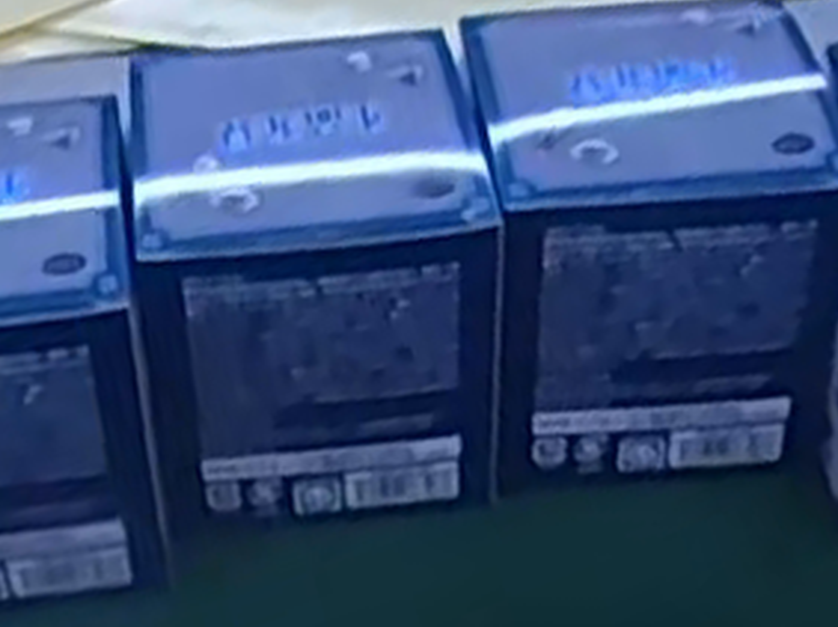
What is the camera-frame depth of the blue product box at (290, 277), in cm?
42.5
